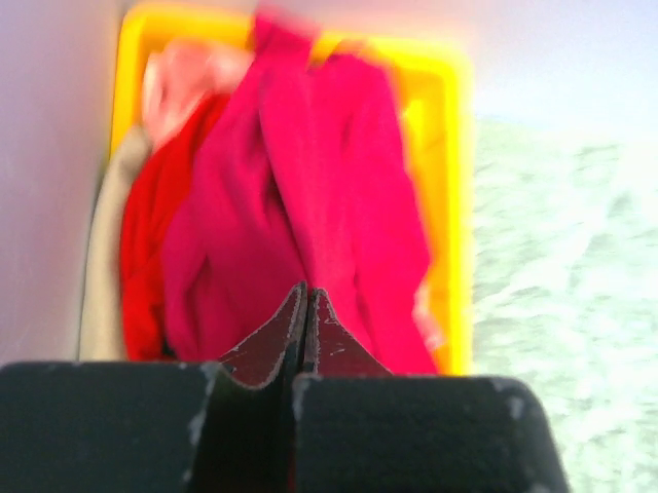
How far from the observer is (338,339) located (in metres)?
0.09

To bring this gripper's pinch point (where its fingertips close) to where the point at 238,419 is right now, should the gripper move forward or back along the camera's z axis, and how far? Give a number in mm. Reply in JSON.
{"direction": "back", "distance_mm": 104}

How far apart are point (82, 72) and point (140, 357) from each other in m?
0.15

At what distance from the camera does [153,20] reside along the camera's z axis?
264mm

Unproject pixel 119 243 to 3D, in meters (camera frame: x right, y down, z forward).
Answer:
(-0.117, -0.003, 0.225)

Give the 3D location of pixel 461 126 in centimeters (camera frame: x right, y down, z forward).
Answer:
(10.2, -9.4, 30.6)

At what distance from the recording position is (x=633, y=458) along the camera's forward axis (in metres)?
0.38

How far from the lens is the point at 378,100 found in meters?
0.27

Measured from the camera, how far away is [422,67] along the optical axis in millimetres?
306

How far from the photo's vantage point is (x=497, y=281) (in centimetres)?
36.7

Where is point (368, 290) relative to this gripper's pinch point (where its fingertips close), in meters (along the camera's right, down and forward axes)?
(0.033, 0.010, 0.121)

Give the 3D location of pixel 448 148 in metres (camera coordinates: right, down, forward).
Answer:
(0.092, -0.076, 0.304)

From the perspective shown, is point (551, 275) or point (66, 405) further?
point (551, 275)

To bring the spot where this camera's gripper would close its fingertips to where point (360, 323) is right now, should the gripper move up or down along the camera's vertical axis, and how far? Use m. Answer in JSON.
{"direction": "down", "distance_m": 0.032}

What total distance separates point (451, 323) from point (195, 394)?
0.28 metres

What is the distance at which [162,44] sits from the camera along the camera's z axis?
0.27 m

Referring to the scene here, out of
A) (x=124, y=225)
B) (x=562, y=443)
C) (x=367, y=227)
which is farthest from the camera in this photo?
(x=562, y=443)

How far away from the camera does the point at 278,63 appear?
265mm

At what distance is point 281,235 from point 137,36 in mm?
181

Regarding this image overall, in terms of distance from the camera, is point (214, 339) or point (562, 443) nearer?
point (214, 339)

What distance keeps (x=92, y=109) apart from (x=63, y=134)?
0.04m

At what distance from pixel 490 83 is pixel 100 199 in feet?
1.04

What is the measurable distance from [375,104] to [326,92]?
0.111ft

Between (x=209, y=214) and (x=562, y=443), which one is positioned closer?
(x=209, y=214)

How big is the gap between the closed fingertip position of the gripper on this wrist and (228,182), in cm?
8.4

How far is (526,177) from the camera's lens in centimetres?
38.4

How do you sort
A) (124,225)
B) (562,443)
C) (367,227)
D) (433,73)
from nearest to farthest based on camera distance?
(124,225), (367,227), (433,73), (562,443)
